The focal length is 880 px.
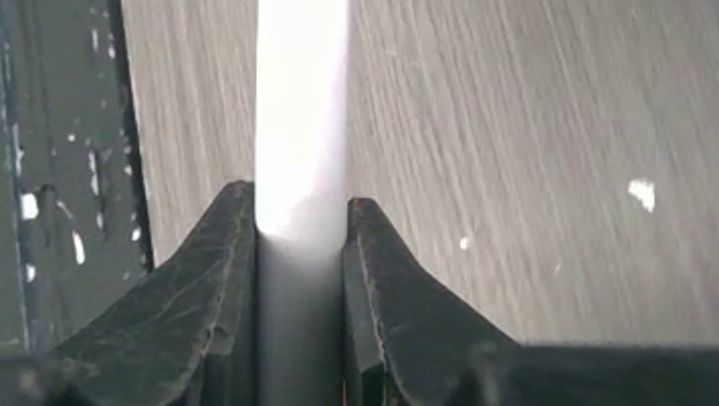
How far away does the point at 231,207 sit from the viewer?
0.435ft

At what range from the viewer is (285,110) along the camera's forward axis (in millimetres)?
112

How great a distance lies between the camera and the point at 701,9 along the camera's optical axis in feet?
0.963

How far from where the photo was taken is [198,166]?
1.171 feet

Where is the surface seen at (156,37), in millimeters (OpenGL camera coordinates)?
(-88, 72, -369)

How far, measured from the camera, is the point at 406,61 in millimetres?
329

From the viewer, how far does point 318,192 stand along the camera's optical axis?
0.115 m

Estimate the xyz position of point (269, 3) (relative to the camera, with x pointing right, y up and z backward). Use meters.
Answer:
(-0.012, 0.026, -0.109)

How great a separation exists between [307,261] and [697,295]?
20.8 cm

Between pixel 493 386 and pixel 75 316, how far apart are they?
0.360m

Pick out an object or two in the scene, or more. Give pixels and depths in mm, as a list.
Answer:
- barrel (303,79): 111 mm

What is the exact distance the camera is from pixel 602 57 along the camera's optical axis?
30.4cm

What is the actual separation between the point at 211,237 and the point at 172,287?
2.1 cm

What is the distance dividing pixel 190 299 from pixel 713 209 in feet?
0.766

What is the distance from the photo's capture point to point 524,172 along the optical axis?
31.1cm

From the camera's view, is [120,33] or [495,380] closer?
[495,380]

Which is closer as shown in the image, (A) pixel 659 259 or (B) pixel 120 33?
(A) pixel 659 259
